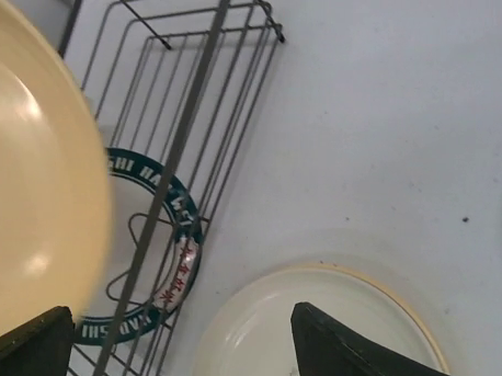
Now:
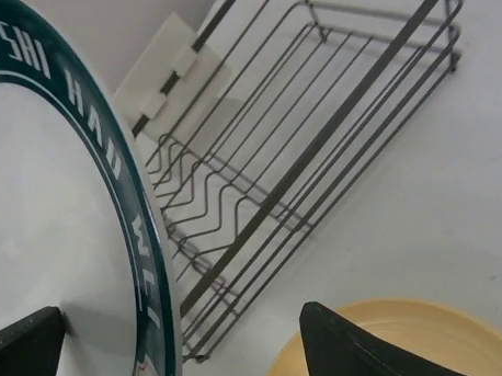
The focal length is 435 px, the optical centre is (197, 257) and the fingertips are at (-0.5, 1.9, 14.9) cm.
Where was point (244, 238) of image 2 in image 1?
[142, 254]
